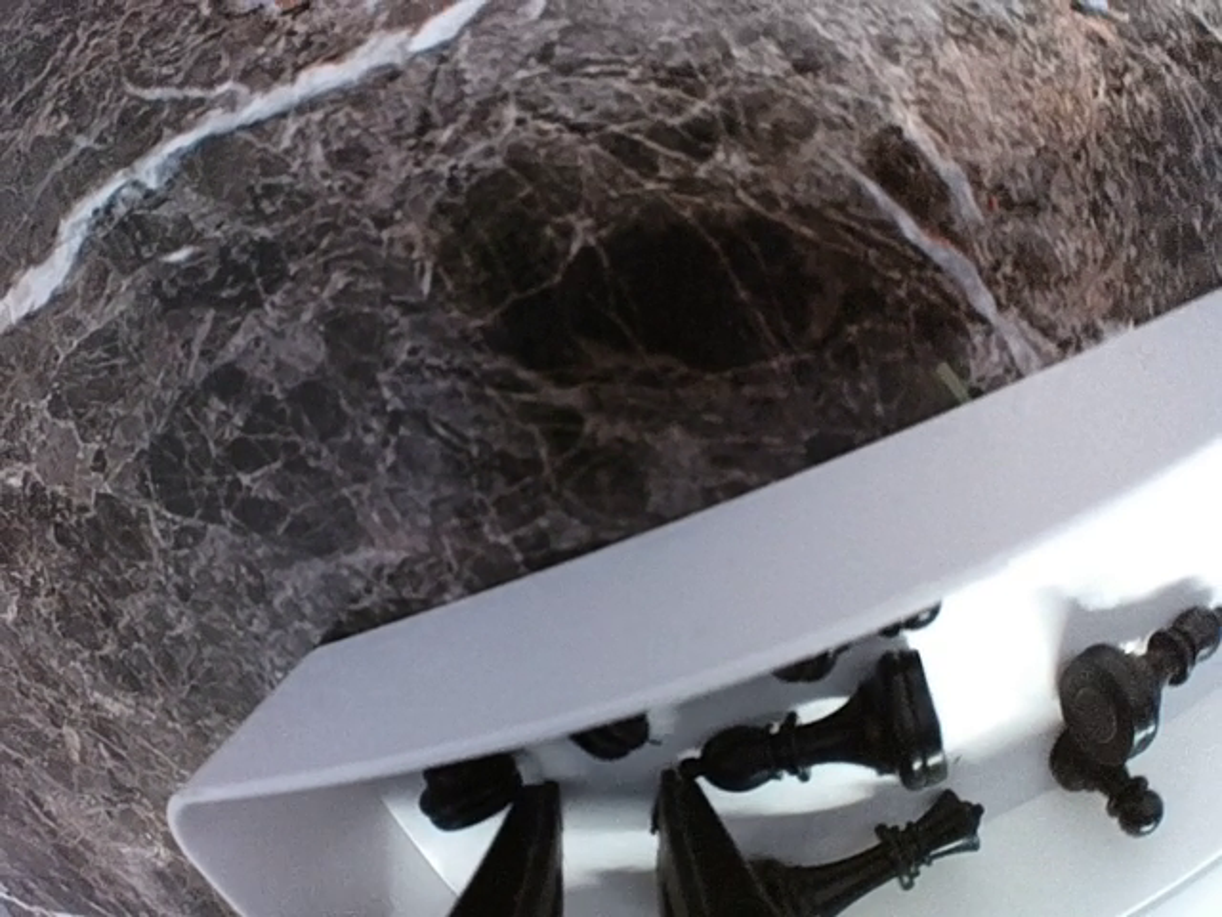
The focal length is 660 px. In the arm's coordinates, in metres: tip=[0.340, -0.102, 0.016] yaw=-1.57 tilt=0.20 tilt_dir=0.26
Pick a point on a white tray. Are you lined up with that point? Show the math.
White tray: pixel (1054, 507)
Where the gripper would land: (611, 792)
Error right in the picture ≈ 0.037 m
Error up in the picture ≈ 0.059 m
Picture right, in the arm's axes = (cos(yaw), sin(yaw)) = (cos(-1.57), sin(-1.57)) = (0.001, -1.000)
Picture up, in the arm's axes = (-sin(yaw), cos(yaw)) = (1.000, 0.001)
Move = error right × picture right + error up × picture up = 0.037 × (0.001, -1.000) + 0.059 × (1.000, 0.001) = (0.059, -0.037) m
Target = tip + move = (0.340, -0.102) + (0.059, -0.037) = (0.399, -0.139) m
Distance to move = √(0.059² + (-0.037)²) = 0.070 m
Lined up (within 0.02 m)? 0.070 ≥ 0.02, so no
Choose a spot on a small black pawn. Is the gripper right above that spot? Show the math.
Small black pawn: pixel (888, 730)
Where the gripper would land: (611, 792)
Error right in the picture ≈ 0.036 m
Error up in the picture ≈ 0.022 m
Picture right, in the arm's axes = (cos(yaw), sin(yaw)) = (cos(-1.57), sin(-1.57)) = (0.001, -1.000)
Picture up, in the arm's axes = (-sin(yaw), cos(yaw)) = (1.000, 0.001)
Move = error right × picture right + error up × picture up = 0.036 × (0.001, -1.000) + 0.022 × (1.000, 0.001) = (0.022, -0.036) m
Target = tip + move = (0.340, -0.102) + (0.022, -0.036) = (0.362, -0.138) m
Distance to move = √(0.022² + (-0.036)²) = 0.042 m
Lined up (within 0.02 m)? 0.042 ≥ 0.02, so no
